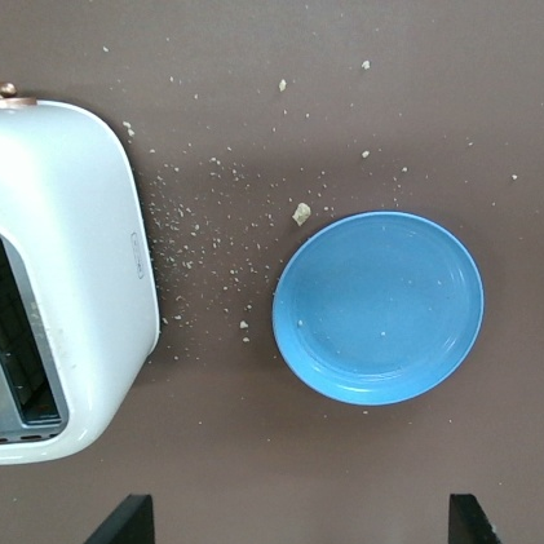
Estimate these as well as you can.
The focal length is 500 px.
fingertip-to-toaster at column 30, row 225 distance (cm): 22.2
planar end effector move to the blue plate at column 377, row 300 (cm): right by 5.1 and up by 4.9
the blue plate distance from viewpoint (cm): 48.0
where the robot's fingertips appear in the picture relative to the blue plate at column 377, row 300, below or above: below
